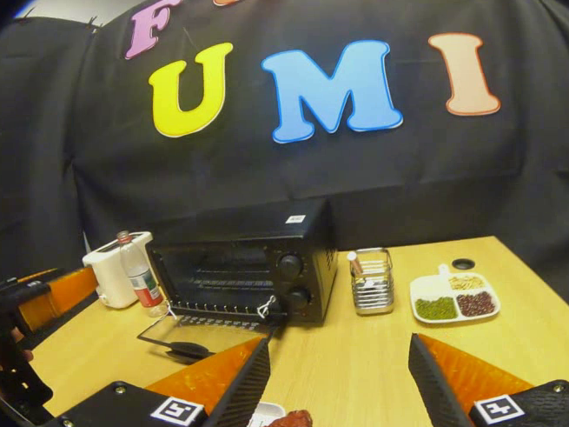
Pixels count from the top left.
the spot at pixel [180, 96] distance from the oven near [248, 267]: 64 cm
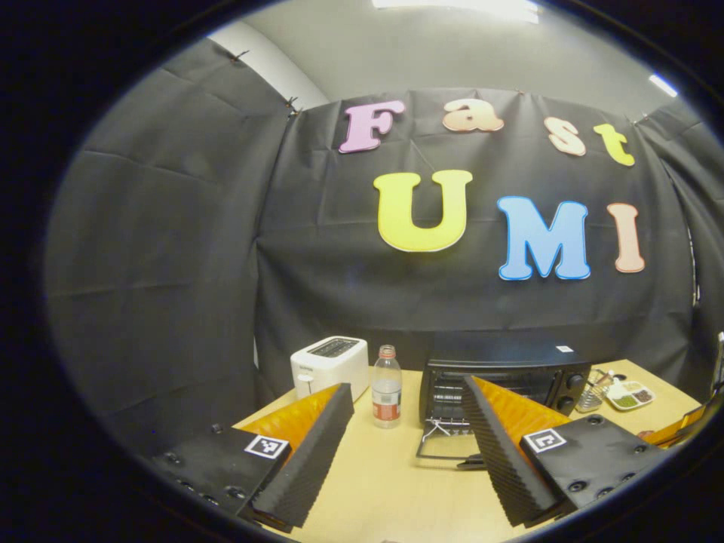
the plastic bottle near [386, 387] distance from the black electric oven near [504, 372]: 24 cm
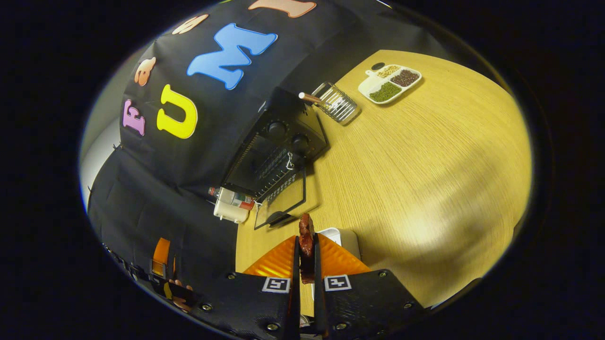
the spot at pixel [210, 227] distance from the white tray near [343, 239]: 139 cm
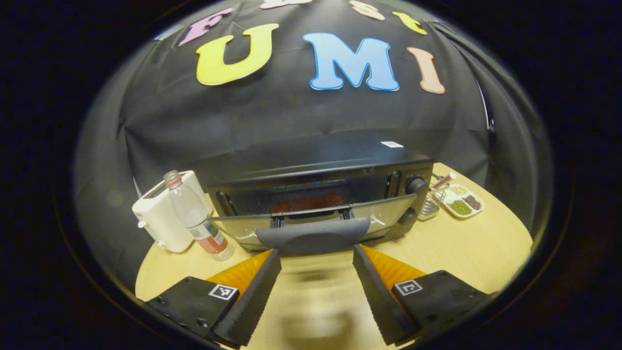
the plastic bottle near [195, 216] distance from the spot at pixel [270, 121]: 44 cm
